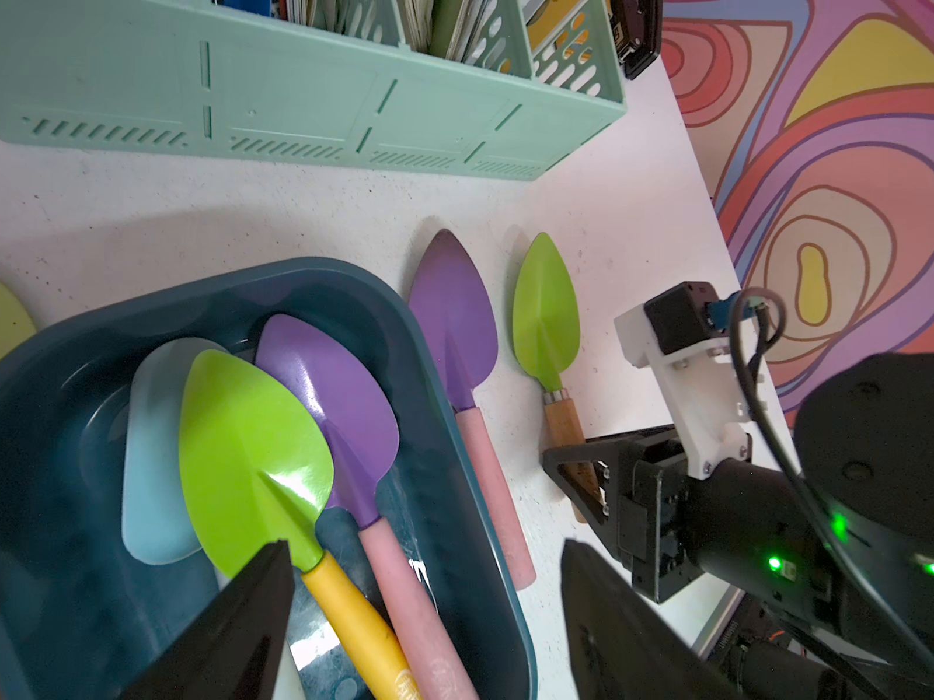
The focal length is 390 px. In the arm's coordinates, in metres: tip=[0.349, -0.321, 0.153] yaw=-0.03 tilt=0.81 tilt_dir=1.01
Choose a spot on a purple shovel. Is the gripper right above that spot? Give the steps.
Purple shovel: pixel (302, 358)
Going straight down, the gripper lands at: (308, 493)
Offset right in the picture ≈ -0.008 m
Offset up in the picture ≈ 0.066 m
Picture right, in the arm's axes = (cos(yaw), sin(yaw)) = (cos(-0.03), sin(-0.03)) = (1.000, -0.030)
Picture up, in the arm's axes = (-sin(yaw), cos(yaw)) = (0.030, 1.000)
Move = offset right · picture right + offset up · picture up = -0.008 · (1.000, -0.030) + 0.066 · (0.030, 1.000) = (-0.006, 0.066) m
Goal = tip + move = (0.349, -0.321) + (-0.006, 0.066) = (0.343, -0.255) m
Distance to move = √((-0.006)² + 0.066²) = 0.066 m
Lined up (within 0.02 m)? 0.066 ≥ 0.02, so no
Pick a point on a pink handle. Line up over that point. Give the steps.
Pink handle: pixel (423, 637)
Going straight down, the gripper lands at: (308, 493)
Offset right in the picture ≈ 0.062 m
Offset up in the picture ≈ -0.071 m
Picture right, in the arm's axes = (cos(yaw), sin(yaw)) = (cos(-0.03), sin(-0.03)) = (1.000, -0.030)
Picture up, in the arm's axes = (-sin(yaw), cos(yaw)) = (0.030, 1.000)
Move = offset right · picture right + offset up · picture up = 0.062 · (1.000, -0.030) + (-0.071) · (0.030, 1.000) = (0.060, -0.073) m
Goal = tip + move = (0.349, -0.321) + (0.060, -0.073) = (0.409, -0.394) m
Distance to move = √(0.060² + (-0.073)²) = 0.094 m
Lined up to begin with (within 0.02 m)? 0.094 ≥ 0.02, so no
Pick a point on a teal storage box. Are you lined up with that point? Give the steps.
Teal storage box: pixel (154, 76)
Going straight down, the gripper lands at: (308, 493)
Offset right in the picture ≈ -0.081 m
Offset up in the picture ≈ 0.163 m
Picture right, in the arm's axes = (cos(yaw), sin(yaw)) = (cos(-0.03), sin(-0.03)) = (1.000, -0.030)
Picture up, in the arm's axes = (-sin(yaw), cos(yaw)) = (0.030, 1.000)
Move = offset right · picture right + offset up · picture up = -0.081 · (1.000, -0.030) + 0.163 · (0.030, 1.000) = (-0.076, 0.165) m
Goal = tip + move = (0.349, -0.321) + (-0.076, 0.165) = (0.273, -0.156) m
Distance to move = √((-0.076)² + 0.165²) = 0.182 m
Lined up (within 0.02 m)? 0.182 ≥ 0.02, so no
